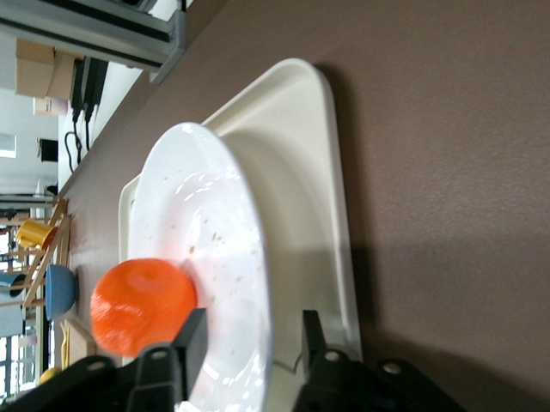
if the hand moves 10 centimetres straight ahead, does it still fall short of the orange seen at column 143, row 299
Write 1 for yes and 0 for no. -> 0
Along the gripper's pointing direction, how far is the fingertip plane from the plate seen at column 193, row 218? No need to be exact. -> 9 centimetres
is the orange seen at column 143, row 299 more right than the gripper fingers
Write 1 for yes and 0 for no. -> 0
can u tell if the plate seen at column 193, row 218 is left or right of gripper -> Left
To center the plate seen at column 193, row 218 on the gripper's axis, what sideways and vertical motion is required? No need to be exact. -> 5 centimetres left and 4 centimetres up
